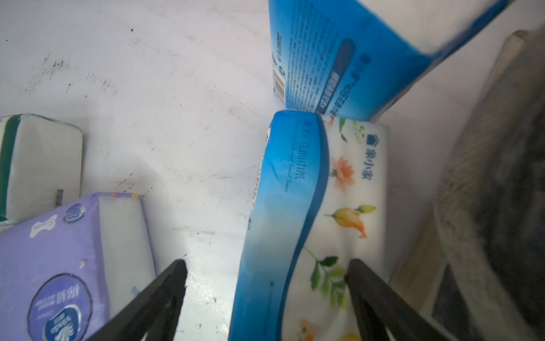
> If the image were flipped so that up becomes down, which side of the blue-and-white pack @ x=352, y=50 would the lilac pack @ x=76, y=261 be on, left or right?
left
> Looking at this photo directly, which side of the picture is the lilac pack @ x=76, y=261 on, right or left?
left
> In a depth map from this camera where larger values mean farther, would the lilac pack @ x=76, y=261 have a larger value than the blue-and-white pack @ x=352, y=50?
yes
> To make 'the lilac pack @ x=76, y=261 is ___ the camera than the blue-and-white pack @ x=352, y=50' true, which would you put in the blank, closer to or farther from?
farther from
